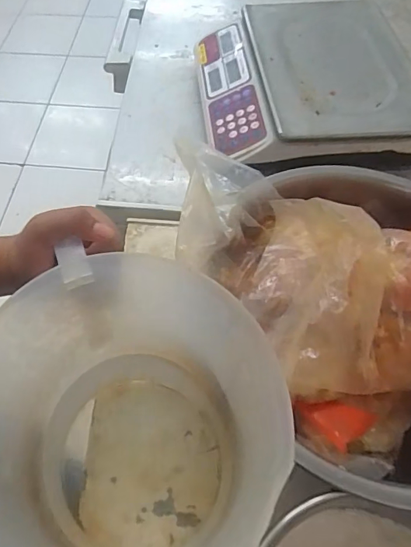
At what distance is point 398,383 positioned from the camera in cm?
44.3

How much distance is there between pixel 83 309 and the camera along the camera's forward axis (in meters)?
0.353

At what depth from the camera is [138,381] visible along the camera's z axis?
0.502m

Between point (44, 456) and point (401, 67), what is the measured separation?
0.705 meters

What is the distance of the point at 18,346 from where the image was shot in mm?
312

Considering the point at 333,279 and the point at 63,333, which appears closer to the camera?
the point at 63,333

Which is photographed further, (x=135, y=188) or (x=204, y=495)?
(x=135, y=188)

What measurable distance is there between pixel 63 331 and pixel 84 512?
203mm

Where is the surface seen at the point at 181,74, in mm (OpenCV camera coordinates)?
(-47, -387, 800)

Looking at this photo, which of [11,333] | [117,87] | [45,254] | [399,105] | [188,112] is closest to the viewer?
[11,333]

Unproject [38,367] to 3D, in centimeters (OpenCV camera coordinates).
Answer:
(-13.9, 7.7, 35.3)

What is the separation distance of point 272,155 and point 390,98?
190mm

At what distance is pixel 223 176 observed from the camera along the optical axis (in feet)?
1.631

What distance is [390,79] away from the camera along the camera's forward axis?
657mm

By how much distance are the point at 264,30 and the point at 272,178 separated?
12.63 inches

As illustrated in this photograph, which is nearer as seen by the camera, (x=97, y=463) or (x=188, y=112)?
(x=97, y=463)

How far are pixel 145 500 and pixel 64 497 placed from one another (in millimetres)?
79

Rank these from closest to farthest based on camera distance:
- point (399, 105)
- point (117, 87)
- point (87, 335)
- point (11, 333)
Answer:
point (11, 333) < point (87, 335) < point (399, 105) < point (117, 87)

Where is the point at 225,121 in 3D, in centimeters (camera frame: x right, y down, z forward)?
(2.9, -23.6, 65.5)

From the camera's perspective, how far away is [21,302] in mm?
290

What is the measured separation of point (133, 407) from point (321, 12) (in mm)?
693

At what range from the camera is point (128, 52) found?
825mm

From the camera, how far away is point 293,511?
0.370 metres
